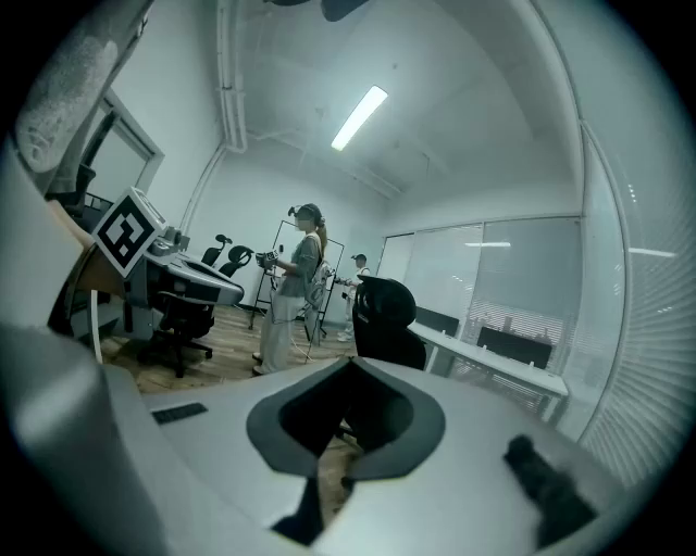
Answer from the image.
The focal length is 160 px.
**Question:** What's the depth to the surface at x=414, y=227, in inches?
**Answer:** 122.0 inches

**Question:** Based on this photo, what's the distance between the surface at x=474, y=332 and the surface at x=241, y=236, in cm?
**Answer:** 395.5 centimetres

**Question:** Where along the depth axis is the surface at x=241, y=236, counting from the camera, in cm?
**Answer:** 265.0 centimetres

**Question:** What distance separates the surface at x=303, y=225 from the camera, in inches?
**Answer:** 57.5 inches

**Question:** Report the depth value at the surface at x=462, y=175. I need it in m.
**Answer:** 2.285 metres

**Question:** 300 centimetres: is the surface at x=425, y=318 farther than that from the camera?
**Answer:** No

